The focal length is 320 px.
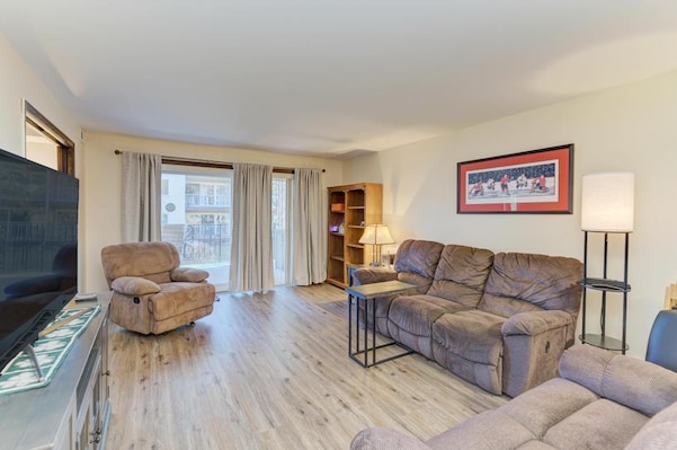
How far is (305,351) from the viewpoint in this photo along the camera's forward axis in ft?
10.2

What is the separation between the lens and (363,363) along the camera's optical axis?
2.86 meters

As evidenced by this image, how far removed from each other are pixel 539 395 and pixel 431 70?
2.07 meters

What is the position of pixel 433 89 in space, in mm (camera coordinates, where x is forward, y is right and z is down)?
(2653, 776, -1112)

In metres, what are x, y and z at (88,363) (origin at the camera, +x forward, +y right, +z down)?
(1.50, -1.17, 0.64)

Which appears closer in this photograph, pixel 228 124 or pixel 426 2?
pixel 426 2

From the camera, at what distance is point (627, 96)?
259 centimetres

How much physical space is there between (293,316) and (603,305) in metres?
3.10

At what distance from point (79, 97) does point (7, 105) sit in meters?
1.06

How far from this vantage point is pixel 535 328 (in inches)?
87.6

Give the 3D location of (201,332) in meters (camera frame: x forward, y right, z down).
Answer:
(3.56, -1.51, 1.18)

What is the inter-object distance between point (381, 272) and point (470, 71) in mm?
2292

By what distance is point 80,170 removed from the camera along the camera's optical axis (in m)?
3.95

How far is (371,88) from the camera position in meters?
2.63

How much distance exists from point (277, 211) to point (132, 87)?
323cm

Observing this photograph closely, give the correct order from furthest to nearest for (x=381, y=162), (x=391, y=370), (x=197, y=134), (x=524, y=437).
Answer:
1. (x=381, y=162)
2. (x=197, y=134)
3. (x=391, y=370)
4. (x=524, y=437)

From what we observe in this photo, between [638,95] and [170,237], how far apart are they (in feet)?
17.8

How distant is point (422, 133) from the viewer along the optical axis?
4095mm

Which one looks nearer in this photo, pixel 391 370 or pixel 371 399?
pixel 371 399

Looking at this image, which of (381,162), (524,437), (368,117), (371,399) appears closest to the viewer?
(524,437)

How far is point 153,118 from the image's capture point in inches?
136

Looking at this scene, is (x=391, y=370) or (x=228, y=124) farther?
(x=228, y=124)

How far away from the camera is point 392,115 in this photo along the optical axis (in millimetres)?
3341
